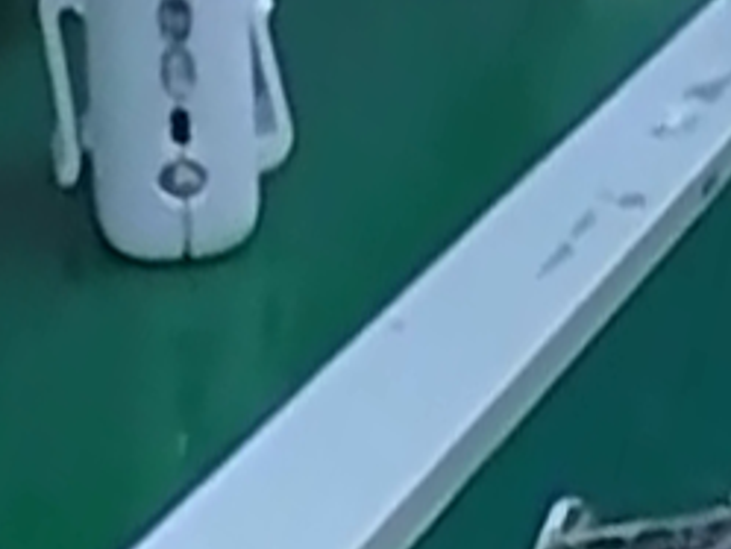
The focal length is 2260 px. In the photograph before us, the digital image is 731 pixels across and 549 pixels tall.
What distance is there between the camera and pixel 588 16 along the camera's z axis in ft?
2.530

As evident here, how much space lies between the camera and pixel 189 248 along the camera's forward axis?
21.86 inches

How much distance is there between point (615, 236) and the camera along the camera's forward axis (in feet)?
1.834

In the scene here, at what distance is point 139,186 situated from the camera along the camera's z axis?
0.551 meters

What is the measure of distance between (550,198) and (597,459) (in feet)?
0.351

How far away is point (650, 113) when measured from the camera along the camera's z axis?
24.02 inches

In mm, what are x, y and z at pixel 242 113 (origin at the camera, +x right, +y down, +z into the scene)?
(-30, -39, 554)

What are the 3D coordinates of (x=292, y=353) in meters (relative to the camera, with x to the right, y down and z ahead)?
(-0.019, 0.021, 0.601)

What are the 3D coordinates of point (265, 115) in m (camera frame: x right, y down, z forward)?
(-0.024, -0.039, 0.559)

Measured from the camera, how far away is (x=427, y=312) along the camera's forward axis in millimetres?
510

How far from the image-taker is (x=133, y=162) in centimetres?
54.9

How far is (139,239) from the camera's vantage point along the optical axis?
0.559 meters

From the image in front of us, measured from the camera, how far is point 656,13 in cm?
77.1
